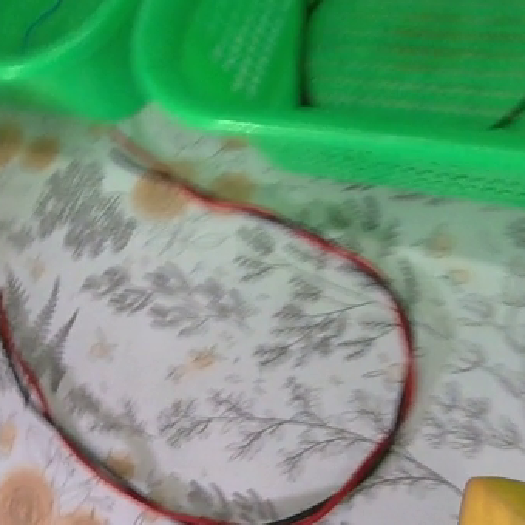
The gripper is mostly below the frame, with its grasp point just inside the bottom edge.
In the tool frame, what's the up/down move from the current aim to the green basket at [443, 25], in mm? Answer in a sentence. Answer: Go 59 mm up.
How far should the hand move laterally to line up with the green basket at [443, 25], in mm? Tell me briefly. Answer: Something like 130 mm right.
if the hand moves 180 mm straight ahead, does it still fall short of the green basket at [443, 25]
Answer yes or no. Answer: yes
